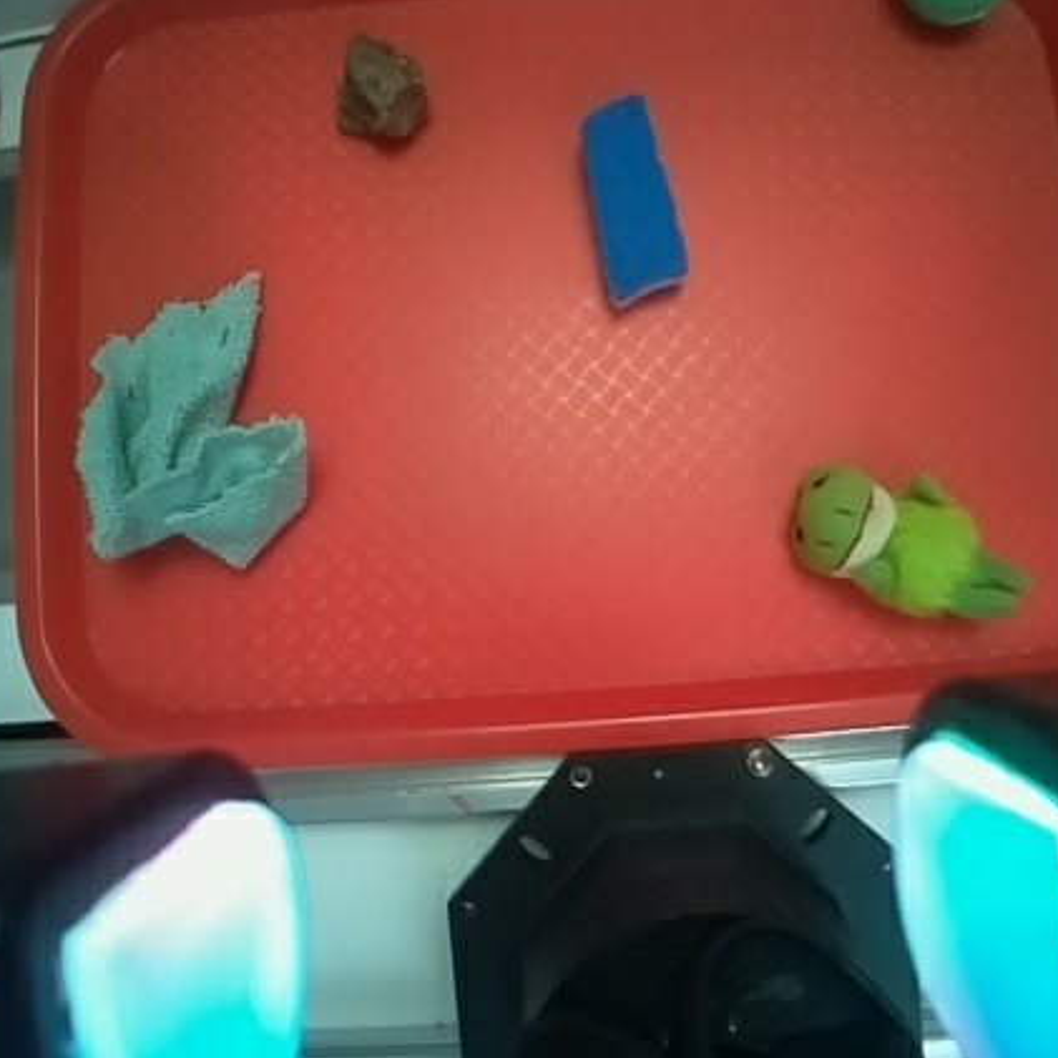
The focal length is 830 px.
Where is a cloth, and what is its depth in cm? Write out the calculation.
Position in the image: (184, 433)
Opposite edges: (149, 326), (220, 559)
Size in the image = √((220 − 149)² + (559 − 326)²) = 244 px
Physical size ≈ 8.5 cm
Depth = focal length × physical size ÷ size in the image = 830 × 8.5 ÷ 244 = 28.9 cm
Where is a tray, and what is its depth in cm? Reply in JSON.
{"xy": [601, 697], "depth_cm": 28.5}
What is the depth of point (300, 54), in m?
0.305
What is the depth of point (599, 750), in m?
0.277
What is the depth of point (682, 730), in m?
0.276
